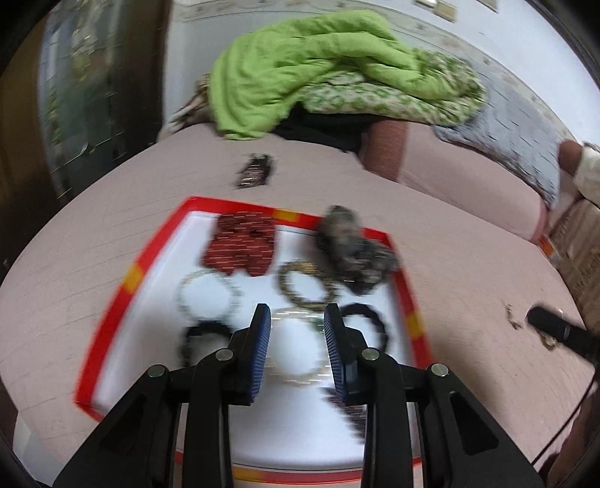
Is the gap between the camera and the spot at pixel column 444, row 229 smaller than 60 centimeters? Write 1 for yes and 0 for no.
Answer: 1
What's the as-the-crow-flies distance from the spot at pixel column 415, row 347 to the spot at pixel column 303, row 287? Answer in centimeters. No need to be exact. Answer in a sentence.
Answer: The real-world distance between the spot at pixel column 415, row 347 and the spot at pixel column 303, row 287 is approximately 12 centimeters.
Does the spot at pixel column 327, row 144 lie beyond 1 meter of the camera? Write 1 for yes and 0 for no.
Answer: 0
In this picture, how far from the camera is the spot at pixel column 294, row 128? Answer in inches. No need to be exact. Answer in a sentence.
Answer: The camera is separated from the spot at pixel column 294, row 128 by 22 inches.
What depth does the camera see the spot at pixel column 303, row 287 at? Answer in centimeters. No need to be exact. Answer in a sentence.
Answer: Measured from the camera, the spot at pixel column 303, row 287 is 22 centimeters away.
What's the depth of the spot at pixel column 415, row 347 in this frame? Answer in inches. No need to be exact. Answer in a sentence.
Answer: The z-distance from the camera to the spot at pixel column 415, row 347 is 7 inches.
